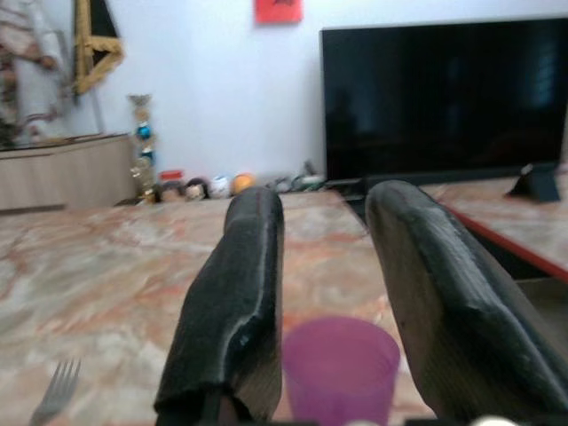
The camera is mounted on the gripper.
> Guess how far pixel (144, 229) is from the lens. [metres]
The camera is 0.750m from pixel (144, 229).
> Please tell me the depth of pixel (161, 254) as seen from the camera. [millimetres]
It's roughly 598mm from the lens.
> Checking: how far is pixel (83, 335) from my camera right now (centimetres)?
Estimated at 38.8cm.
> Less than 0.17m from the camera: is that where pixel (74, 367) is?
No.
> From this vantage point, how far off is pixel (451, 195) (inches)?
I'd estimate 33.7in.
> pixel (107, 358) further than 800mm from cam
No.
